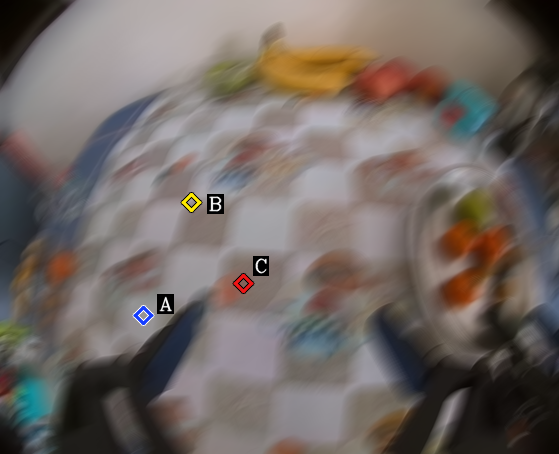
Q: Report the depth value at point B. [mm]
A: 247 mm
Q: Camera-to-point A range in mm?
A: 198 mm
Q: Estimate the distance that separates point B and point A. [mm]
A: 149 mm
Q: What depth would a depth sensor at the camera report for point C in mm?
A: 204 mm
